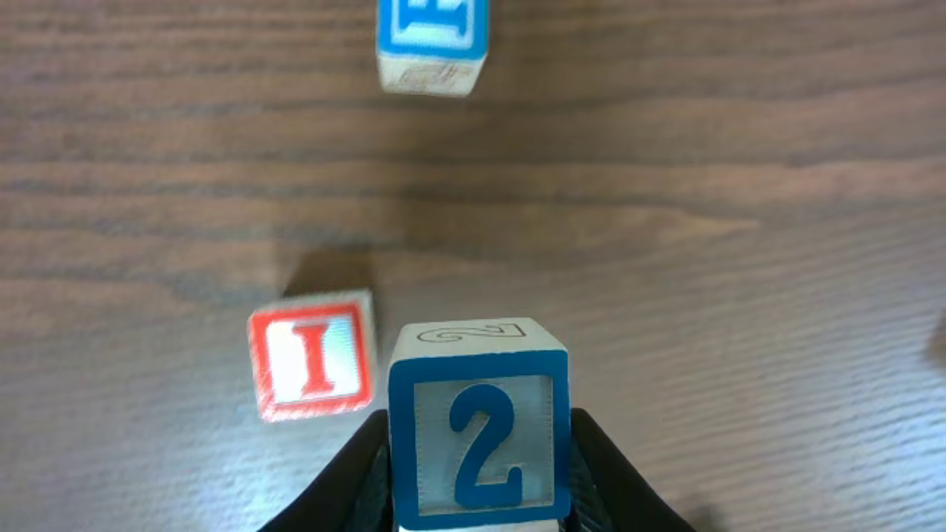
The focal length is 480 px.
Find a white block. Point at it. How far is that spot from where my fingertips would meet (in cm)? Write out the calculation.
Where the fingertips would meet: pixel (471, 436), depth ≈ 9.5 cm
White block: pixel (432, 30), depth ≈ 13.1 cm
Forward = object depth − fingertip depth = 13.1 − 9.5 = 3.6 cm
Right of the fingertips ≈ -1.1 cm
Down from the fingertips ≈ -9.8 cm
Straight-line distance = √(forward² + right² + down²) = √(3.6² + (-1.1)² + (-9.8)²) = 10.5 cm
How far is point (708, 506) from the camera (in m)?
0.18
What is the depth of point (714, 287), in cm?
17.8
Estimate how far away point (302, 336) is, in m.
0.13
